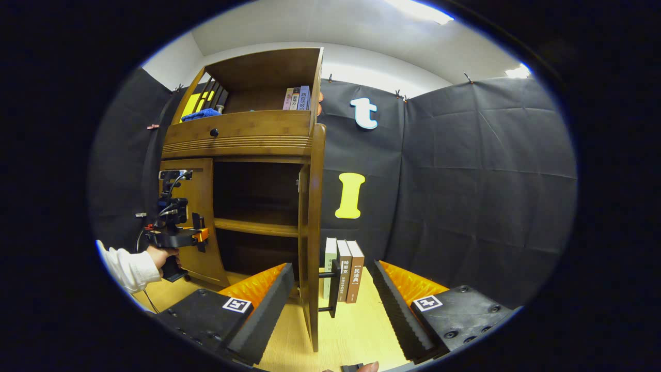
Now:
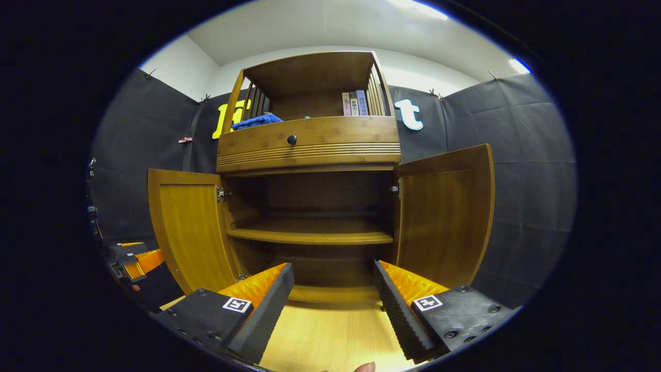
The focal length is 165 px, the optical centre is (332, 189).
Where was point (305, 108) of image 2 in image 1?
[257, 101]
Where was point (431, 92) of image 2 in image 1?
[397, 93]
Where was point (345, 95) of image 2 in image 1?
[289, 90]
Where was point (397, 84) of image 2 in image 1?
[363, 83]
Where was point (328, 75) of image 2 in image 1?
[280, 71]
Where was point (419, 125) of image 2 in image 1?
[373, 124]
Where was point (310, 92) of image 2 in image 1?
[264, 86]
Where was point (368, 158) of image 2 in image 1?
[274, 150]
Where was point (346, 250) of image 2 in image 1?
[277, 243]
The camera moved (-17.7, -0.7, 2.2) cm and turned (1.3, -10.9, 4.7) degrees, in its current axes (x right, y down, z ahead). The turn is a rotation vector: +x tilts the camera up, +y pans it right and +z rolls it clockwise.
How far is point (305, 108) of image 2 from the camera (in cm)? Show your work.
Same point in image 1: (257, 101)
Lens distortion: too large to triangulate
Depth ~ 81.2 cm
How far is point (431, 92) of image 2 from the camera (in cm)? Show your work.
Same point in image 1: (397, 93)
Lens distortion: too large to triangulate
Depth ~ 100.1 cm
